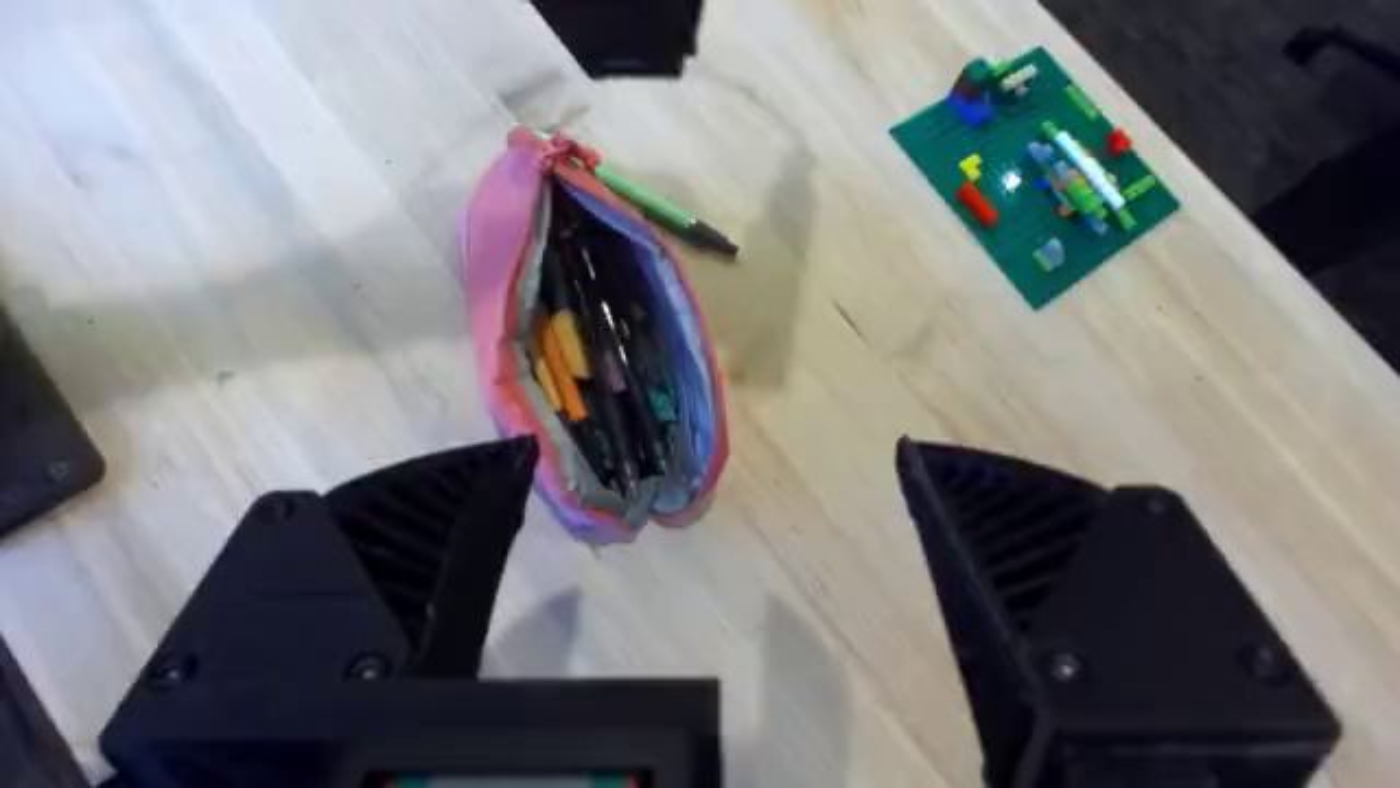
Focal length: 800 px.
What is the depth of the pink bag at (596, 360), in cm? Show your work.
True size ~ 20.7 cm
Opposite edges: (526, 129), (644, 519)
Size in the image = sqrt((644 - 526)**2 + (519 - 129)**2) = 407 px
Depth = focal length * true size / size in the image = 800 * 20.7 / 407 = 40.7 cm
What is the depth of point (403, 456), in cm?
42.8
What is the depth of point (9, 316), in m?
0.41
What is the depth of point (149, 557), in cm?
39.1
